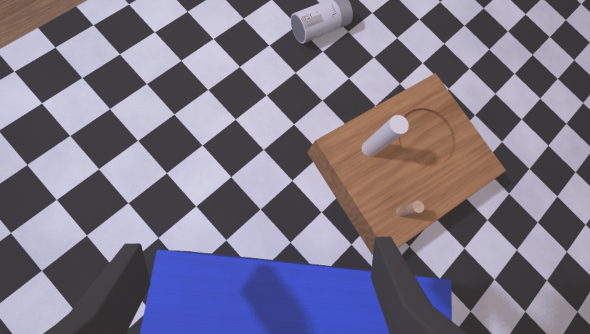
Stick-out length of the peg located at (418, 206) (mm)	26mm
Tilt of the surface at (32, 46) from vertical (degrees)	90 deg
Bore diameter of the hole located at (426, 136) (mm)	49mm
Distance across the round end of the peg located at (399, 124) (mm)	12mm
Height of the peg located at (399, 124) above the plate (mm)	51mm
